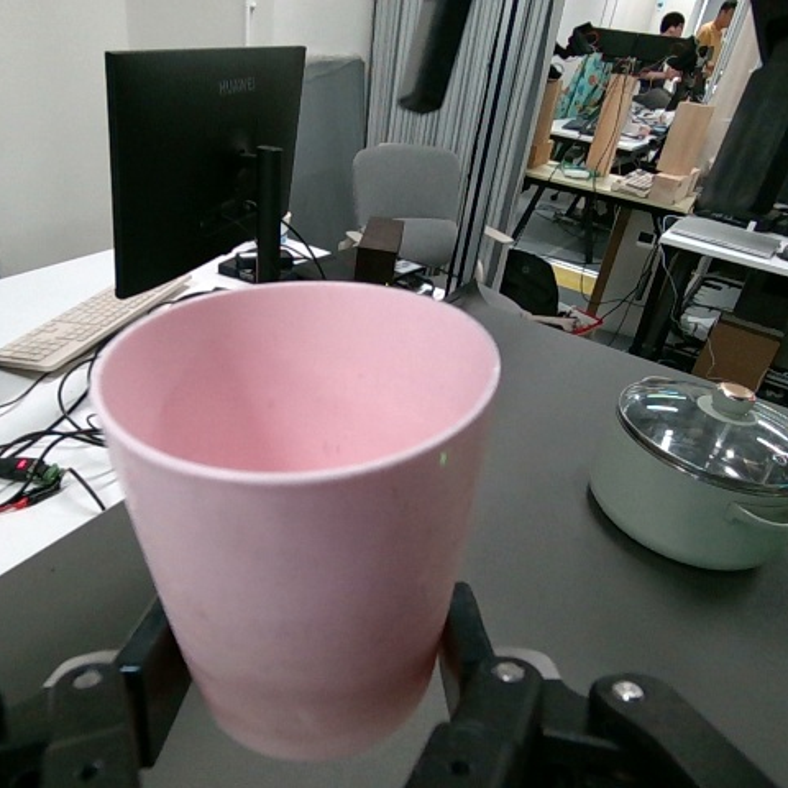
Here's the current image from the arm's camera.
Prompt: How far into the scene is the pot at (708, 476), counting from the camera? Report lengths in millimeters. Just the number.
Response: 684

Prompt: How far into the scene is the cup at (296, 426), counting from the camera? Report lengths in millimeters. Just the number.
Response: 149

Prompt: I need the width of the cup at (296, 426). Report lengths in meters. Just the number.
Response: 0.056

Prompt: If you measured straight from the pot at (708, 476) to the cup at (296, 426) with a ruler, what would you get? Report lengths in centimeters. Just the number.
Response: 66.8

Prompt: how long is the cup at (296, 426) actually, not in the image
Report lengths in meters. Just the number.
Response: 0.094

